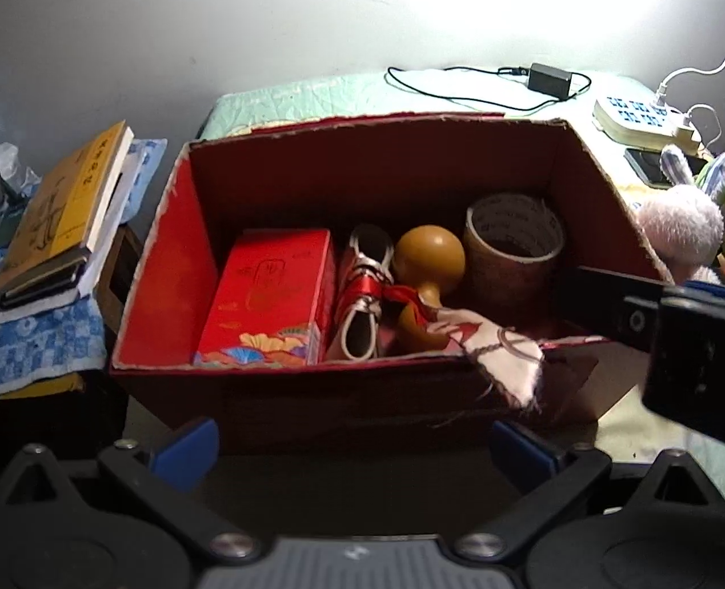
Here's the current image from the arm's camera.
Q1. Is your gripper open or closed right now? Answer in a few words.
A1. It is open.

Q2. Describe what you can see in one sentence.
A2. An open red box holding a smaller red box, a roll tied with red ribbon, a gourd and a roll of tape sits in front of a gripper, with books to the left and a power adapter, a power strip and a plush toy around it.

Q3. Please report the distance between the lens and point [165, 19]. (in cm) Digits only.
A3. 48.5

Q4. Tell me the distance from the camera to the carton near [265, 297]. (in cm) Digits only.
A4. 29.4

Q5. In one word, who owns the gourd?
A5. Unknown

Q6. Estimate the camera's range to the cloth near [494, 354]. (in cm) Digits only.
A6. 16.3

